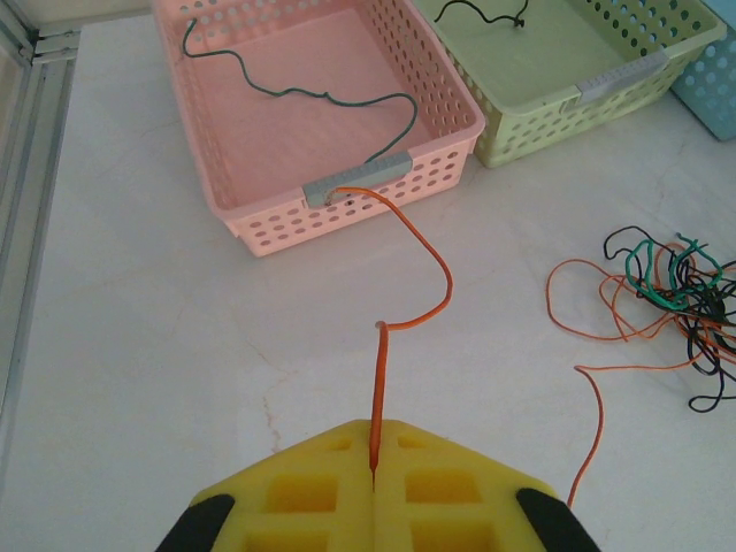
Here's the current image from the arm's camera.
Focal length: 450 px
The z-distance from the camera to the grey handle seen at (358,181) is 315 mm.
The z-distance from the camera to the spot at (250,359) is 352 mm.
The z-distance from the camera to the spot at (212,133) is 425 mm.
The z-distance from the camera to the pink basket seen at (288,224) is 352 mm.
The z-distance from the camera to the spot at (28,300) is 393 mm.
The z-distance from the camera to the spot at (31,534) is 310 mm.
